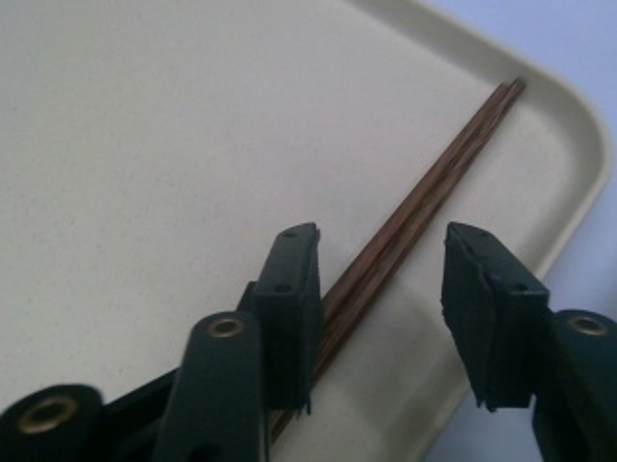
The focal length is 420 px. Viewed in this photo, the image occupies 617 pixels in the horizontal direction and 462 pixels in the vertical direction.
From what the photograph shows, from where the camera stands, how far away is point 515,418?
0.104 meters

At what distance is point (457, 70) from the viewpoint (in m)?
0.156

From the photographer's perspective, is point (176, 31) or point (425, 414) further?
point (176, 31)

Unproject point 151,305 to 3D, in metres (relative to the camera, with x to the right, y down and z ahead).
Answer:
(-0.044, 0.021, 0.122)

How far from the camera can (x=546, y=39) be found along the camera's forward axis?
16.6 centimetres

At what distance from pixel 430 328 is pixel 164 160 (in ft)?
0.329

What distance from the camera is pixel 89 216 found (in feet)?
0.446

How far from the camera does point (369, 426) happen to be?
10.3 centimetres

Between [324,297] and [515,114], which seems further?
[515,114]

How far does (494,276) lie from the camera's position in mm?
70

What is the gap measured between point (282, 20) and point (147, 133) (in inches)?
2.87

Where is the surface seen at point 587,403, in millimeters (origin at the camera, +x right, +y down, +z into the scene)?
(35, 22, 50)

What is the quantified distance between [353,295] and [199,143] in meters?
0.076

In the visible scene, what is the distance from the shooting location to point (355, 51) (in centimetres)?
16.3

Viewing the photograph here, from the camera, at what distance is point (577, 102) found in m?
0.134

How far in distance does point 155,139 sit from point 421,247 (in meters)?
0.096

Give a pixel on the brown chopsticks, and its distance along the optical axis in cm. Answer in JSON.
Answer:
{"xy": [411, 226], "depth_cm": 12.2}

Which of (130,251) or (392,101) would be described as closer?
(130,251)
